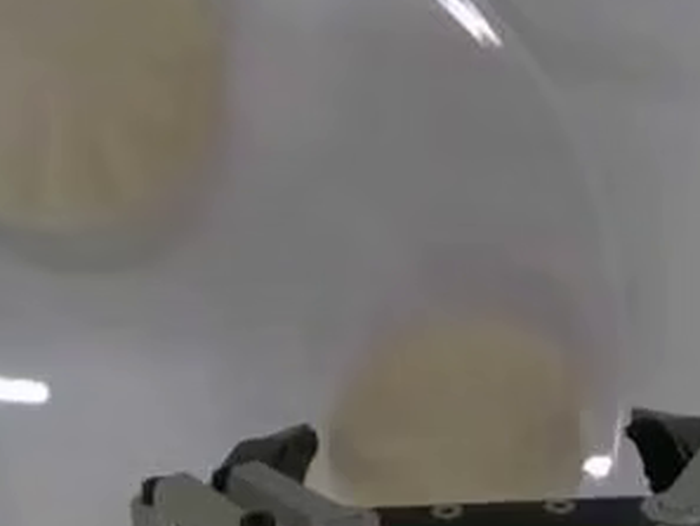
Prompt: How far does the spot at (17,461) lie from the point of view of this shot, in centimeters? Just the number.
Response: 23

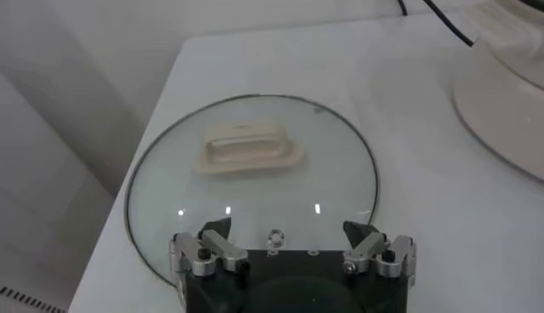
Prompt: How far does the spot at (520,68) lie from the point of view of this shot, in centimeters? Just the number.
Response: 25

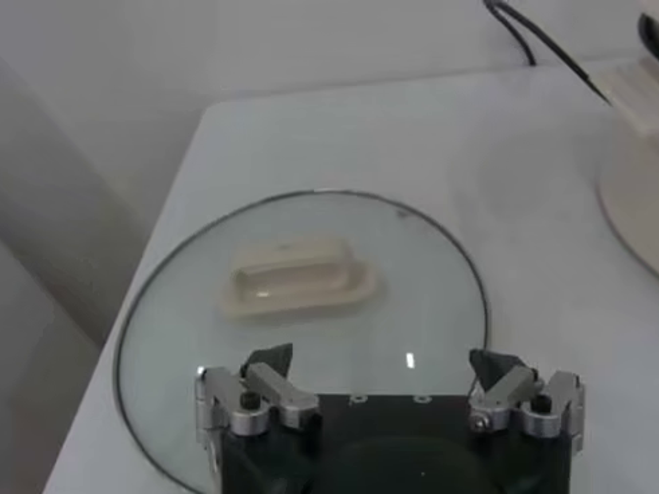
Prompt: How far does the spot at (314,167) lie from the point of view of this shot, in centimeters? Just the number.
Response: 48

